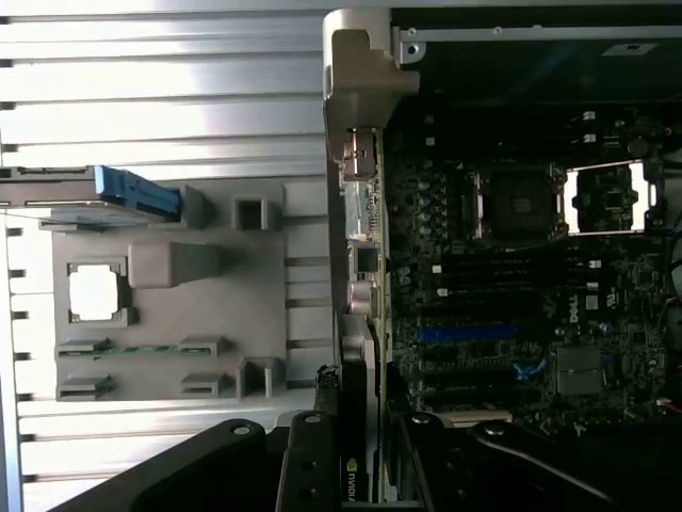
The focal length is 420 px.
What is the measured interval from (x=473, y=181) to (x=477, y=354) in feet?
0.533

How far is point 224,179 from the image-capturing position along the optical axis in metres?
0.402

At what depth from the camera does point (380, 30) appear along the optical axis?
9.31 inches

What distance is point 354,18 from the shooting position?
236mm

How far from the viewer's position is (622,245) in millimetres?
398

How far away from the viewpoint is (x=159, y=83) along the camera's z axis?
40.1 cm

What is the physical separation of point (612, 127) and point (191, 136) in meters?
0.402

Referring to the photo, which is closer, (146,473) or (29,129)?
(146,473)

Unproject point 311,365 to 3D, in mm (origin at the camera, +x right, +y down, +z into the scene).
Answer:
(-27, 101, 406)

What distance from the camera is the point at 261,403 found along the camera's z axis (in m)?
0.405

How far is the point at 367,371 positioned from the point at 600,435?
1.224 feet

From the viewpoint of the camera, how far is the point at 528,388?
397 mm

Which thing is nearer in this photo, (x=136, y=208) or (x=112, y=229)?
(x=136, y=208)

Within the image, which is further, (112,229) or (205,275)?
(112,229)

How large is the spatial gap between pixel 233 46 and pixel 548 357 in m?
0.424

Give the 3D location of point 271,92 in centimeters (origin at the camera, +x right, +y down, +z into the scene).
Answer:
(-6.6, -16.3, 40.3)

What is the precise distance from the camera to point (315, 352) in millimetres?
407
